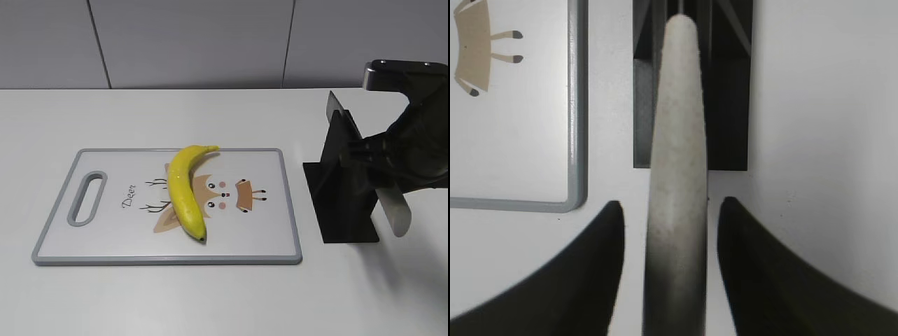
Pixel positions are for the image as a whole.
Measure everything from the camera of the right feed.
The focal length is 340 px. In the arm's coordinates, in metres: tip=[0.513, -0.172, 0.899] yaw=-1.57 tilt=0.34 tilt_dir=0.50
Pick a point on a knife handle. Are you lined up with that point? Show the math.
Knife handle: at (677, 175)
Spot straight below the gripper: (672, 227)
Offset right in the image ≈ 0.005 m
Offset up in the image ≈ 0.022 m
Image right, in the arm's axes = (cos(yaw), sin(yaw)) = (cos(-1.57), sin(-1.57)) = (0.001, -1.000)
Image up, in the arm's axes = (-sin(yaw), cos(yaw)) = (1.000, 0.001)
Move = offset right × image right + offset up × image up = 0.005 × (0.001, -1.000) + 0.022 × (1.000, 0.001) = (0.022, -0.005) m
Target = tip + move = (0.513, -0.172) + (0.022, -0.005) = (0.535, -0.177) m
Length of the move = √(0.022² + (-0.005)²) = 0.023 m
Lined up (within 0.02 m)? 0.023 ≥ 0.02, so no
